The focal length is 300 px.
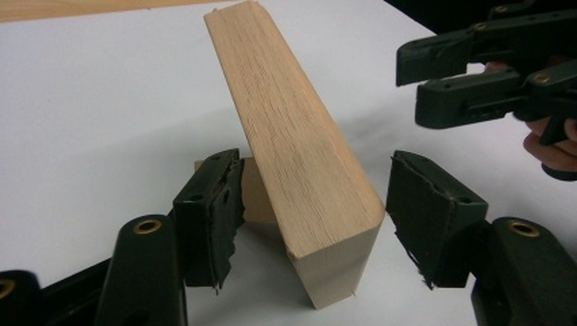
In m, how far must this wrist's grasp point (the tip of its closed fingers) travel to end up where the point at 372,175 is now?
0.153

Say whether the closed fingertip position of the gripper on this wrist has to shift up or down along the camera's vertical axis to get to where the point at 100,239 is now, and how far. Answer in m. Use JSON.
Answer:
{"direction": "down", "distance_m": 0.037}

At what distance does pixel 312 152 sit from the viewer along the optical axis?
9.3 centimetres

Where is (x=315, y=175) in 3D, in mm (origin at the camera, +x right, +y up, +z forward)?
(8, -4, 88)

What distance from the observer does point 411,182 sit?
8.7 cm

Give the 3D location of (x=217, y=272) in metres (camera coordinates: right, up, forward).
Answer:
(-0.019, -0.028, 0.077)

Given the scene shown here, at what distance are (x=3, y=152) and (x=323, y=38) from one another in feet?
1.124

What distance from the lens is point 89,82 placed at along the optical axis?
24.6 cm

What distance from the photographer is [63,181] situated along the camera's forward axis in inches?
7.37

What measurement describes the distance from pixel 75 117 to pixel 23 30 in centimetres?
12.6

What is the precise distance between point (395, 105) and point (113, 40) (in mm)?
300

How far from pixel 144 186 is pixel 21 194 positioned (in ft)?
0.223

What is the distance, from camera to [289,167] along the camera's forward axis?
0.090 metres

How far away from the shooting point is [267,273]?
18.1 cm

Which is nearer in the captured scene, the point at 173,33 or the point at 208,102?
the point at 208,102

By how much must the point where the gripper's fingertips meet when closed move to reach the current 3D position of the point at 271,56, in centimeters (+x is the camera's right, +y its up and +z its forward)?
(-1.6, 5.0, 0.4)

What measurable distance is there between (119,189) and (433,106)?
0.192 meters

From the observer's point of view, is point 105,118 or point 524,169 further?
point 524,169

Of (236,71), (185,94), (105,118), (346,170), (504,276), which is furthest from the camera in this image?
(185,94)

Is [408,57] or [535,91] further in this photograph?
[408,57]

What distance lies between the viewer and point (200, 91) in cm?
27.0

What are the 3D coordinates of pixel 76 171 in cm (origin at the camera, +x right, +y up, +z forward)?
(-14.0, -0.6, 19.3)

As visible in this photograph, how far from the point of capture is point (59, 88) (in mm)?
233

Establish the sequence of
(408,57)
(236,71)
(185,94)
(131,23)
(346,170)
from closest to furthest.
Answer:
1. (346,170)
2. (236,71)
3. (408,57)
4. (185,94)
5. (131,23)

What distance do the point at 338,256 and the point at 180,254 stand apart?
0.046m

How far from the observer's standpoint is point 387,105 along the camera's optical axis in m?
0.327

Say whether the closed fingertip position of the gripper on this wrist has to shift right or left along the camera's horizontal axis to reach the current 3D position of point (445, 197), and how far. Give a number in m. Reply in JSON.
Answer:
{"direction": "right", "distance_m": 0.029}
